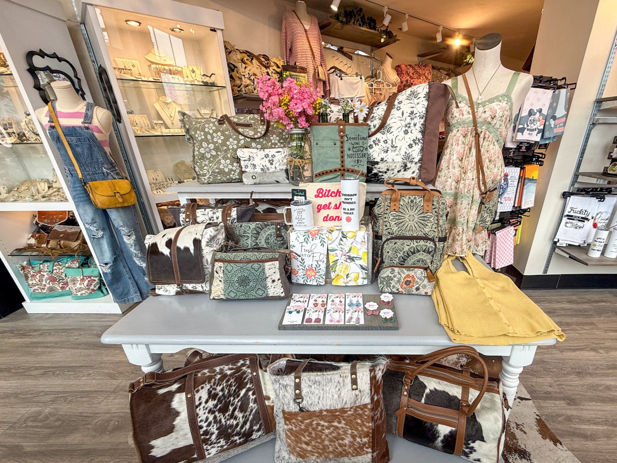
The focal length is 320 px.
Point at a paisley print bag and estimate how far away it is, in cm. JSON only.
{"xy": [409, 236], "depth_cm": 116.0}
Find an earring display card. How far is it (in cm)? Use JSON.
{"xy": [341, 312], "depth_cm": 104.8}
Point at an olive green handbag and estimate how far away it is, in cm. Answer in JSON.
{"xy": [248, 275], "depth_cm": 110.8}
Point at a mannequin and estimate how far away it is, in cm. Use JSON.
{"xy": [487, 71], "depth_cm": 152.3}
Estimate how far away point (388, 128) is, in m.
1.386
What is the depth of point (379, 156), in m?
1.434
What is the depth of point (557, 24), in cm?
207.6
